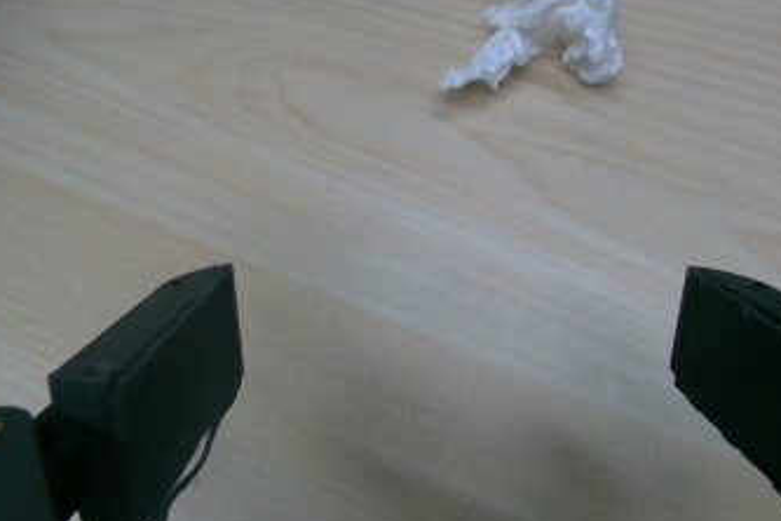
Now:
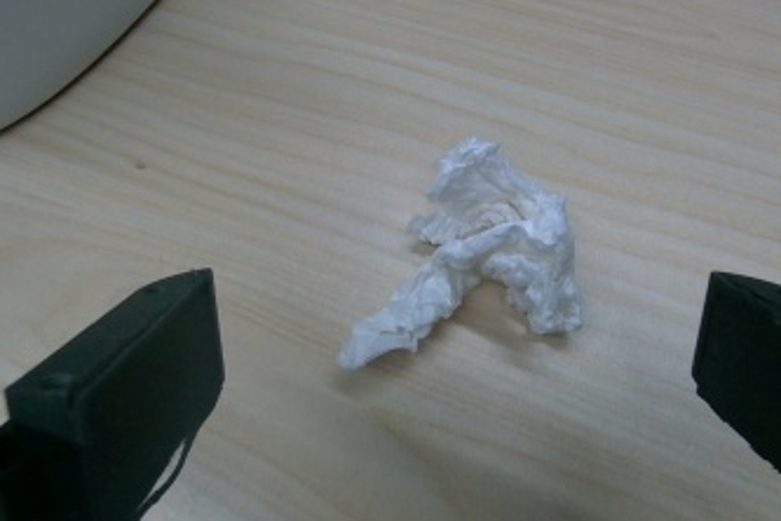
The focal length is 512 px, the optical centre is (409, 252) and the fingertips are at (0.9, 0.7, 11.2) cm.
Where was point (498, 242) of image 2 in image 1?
out of view
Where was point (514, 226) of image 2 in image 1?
out of view
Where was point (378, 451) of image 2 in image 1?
[471, 153]
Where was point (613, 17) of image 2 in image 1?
out of view
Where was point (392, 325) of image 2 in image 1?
[478, 69]
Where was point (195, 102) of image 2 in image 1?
out of view
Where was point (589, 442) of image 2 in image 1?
[630, 150]
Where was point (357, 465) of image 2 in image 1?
[456, 161]
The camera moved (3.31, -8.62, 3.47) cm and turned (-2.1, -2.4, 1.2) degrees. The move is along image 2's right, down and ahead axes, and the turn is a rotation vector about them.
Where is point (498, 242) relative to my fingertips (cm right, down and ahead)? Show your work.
Match in image 1: out of view, so can't triangulate
Depth: about 12.6 cm
Right of the camera = (x - centre x) * depth / focal length = (498 - 409) * 12.6 / 512 = 2.2 cm
Down from the camera = (y - centre y) * depth / focal length = (242 - 252) * 12.6 / 512 = -0.2 cm
Offset = (right, down, depth) - fingertips = (2.2, -0.2, 12.6) - (0.9, 0.7, 11.2) = (1.3, -0.9, 1.4) cm
Between the fingers? no
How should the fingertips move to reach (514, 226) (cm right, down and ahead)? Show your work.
Match in image 1: out of view, so can't triangulate
Depth: about 12.4 cm
Right of the camera = (x - centre x) * depth / focal length = (514 - 409) * 12.4 / 512 = 2.5 cm
Down from the camera = (y - centre y) * depth / focal length = (226 - 252) * 12.4 / 512 = -0.6 cm
Offset = (right, down, depth) - fingertips = (2.5, -0.6, 12.4) - (0.9, 0.7, 11.2) = (1.6, -1.3, 1.2) cm
Between the fingers? maybe
